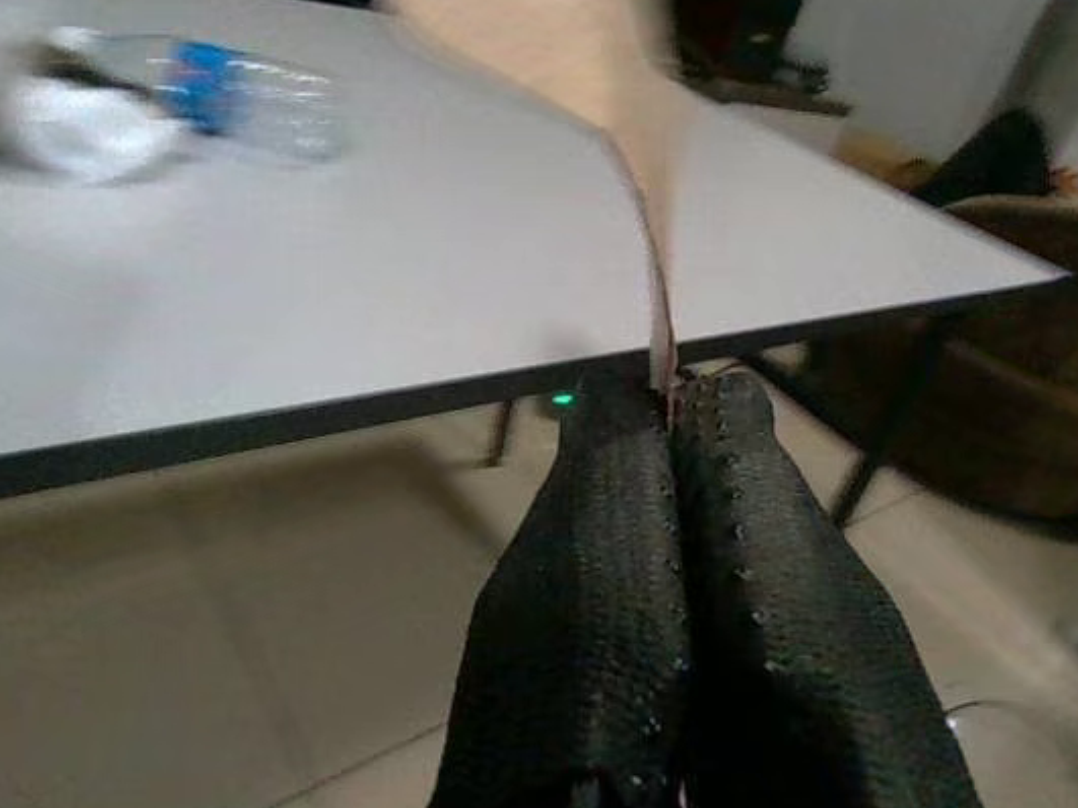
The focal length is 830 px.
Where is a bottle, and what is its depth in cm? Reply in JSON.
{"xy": [273, 106], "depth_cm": 47.2}
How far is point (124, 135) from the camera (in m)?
0.40
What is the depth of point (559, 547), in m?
0.06
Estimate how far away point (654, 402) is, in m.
0.09
